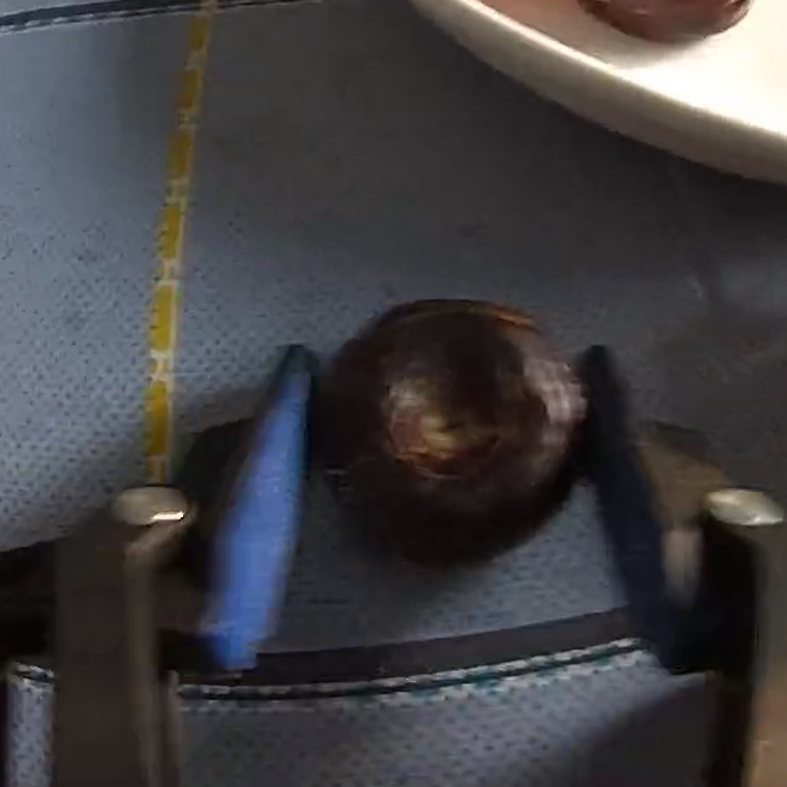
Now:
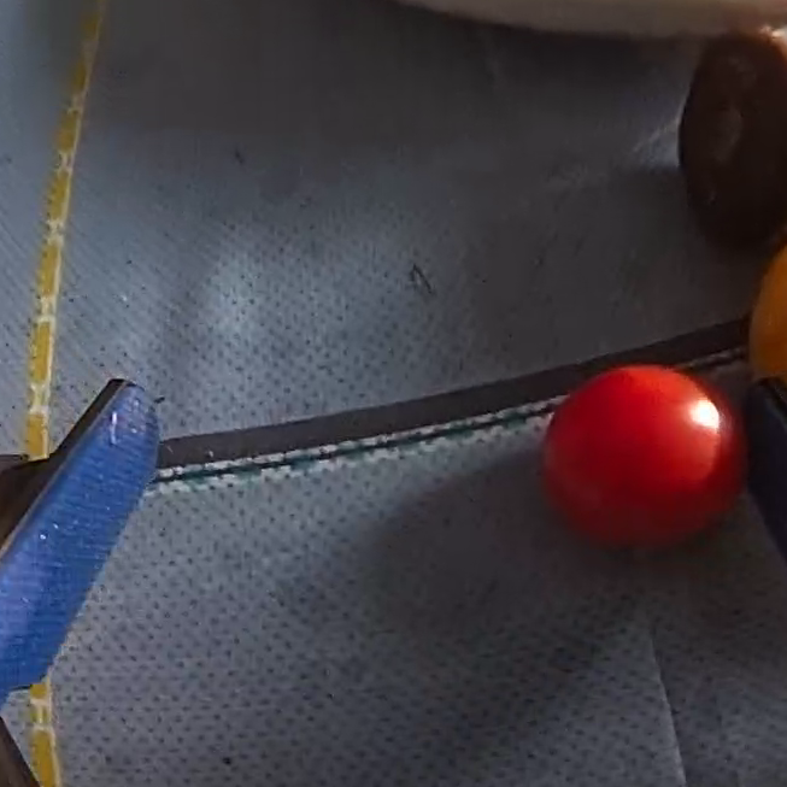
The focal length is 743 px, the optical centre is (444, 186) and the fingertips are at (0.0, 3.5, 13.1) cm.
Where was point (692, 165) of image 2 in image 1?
out of view
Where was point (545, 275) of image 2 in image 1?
[747, 465]
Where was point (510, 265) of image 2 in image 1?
[712, 454]
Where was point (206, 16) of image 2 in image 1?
[336, 94]
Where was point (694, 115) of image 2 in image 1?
out of view
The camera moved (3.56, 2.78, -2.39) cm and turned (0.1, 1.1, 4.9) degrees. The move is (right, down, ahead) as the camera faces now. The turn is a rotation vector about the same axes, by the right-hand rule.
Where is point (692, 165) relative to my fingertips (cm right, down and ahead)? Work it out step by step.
Same point in image 1: out of view, so can't triangulate
Depth ≈ 14.0 cm
Right of the camera ≈ 4.9 cm
Down from the camera ≈ -0.4 cm
Offset = (right, down, depth) − fingertips = (4.9, -0.4, 14.0) − (0.0, 3.5, 13.1) = (4.9, -3.9, 0.9) cm
Between the fingers? no
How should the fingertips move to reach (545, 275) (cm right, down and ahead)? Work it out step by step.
Same point in image 1: (747, 465)
Lens distortion: too large to triangulate
Depth ≈ 14.1 cm
Right of the camera = (x − centre x) × depth ÷ focal length = (545 − 444) × 14.1 ÷ 743 = 1.9 cm
Down from the camera = (y − centre y) × depth ÷ focal length = (275 − 186) × 14.1 ÷ 743 = 1.7 cm
Offset = (right, down, depth) − fingertips = (1.9, 1.7, 14.1) − (0.0, 3.5, 13.1) = (1.9, -1.8, 1.0) cm
Between the fingers? maybe
